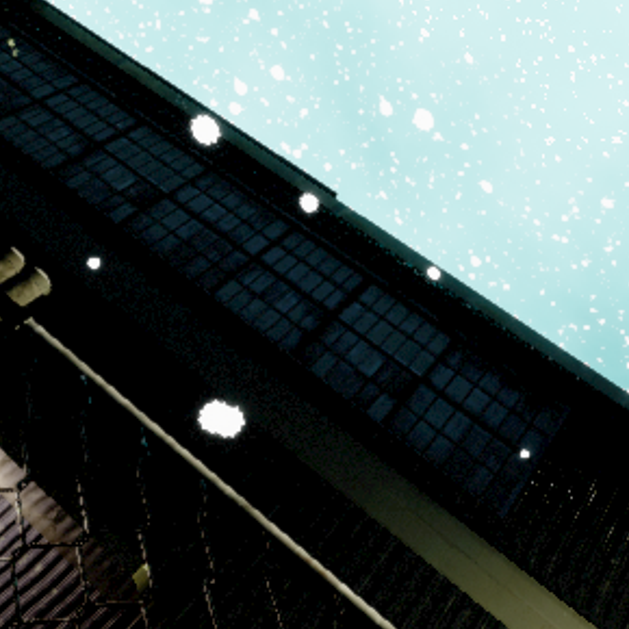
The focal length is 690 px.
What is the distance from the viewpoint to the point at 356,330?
25.8 feet

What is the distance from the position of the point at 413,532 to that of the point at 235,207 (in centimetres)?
445

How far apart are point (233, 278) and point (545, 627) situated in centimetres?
472

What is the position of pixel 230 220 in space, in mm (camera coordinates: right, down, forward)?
(-954, -1196, 8696)

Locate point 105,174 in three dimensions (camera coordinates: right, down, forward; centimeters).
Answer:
(-250, -179, 900)

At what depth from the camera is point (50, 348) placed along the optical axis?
4.75 feet

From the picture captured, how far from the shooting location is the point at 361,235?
8419 millimetres

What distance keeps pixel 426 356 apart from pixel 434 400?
20.9 inches

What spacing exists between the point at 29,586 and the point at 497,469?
493cm

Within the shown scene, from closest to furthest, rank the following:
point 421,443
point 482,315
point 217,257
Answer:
point 421,443, point 482,315, point 217,257

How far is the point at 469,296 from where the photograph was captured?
7852 millimetres

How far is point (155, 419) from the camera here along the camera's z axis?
23.0 ft

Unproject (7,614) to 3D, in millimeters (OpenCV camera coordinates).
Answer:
(-2906, 2878, 8007)

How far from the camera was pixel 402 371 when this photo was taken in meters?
7.59

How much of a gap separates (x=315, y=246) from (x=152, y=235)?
187 cm

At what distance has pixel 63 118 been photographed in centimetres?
954

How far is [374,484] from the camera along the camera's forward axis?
6723mm

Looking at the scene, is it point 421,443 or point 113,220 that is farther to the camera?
point 113,220

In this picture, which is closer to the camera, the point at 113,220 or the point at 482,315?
the point at 482,315

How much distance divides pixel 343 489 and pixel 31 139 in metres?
5.96

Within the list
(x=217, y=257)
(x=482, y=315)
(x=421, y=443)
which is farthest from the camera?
(x=217, y=257)

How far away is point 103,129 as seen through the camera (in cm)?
948
